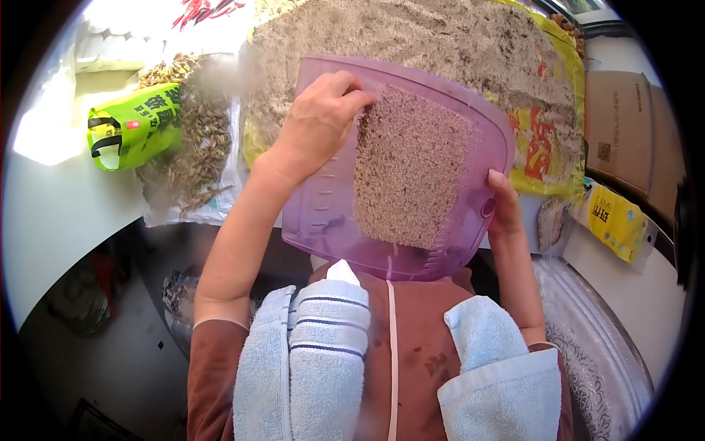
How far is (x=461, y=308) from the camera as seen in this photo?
0.18 meters

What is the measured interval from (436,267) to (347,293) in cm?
13.7

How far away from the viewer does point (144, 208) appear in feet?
1.85

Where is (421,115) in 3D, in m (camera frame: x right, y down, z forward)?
(0.089, -0.141, 0.234)

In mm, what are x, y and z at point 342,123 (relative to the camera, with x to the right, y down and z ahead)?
(-4, -99, 186)

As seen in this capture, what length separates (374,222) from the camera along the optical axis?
0.32 m

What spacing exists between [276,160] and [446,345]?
0.745ft

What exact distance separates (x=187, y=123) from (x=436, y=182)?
60.8cm

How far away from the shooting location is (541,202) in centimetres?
47.6

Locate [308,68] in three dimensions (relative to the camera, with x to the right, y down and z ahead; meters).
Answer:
(-0.046, -0.196, 0.216)

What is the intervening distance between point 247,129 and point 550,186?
836 millimetres

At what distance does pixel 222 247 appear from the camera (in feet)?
0.73

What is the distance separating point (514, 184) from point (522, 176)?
35 mm

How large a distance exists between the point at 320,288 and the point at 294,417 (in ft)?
0.37

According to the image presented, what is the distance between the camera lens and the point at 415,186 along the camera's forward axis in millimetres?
273

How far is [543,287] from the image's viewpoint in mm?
488

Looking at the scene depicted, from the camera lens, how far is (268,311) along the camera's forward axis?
0.21 m

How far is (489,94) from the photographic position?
38.5 cm
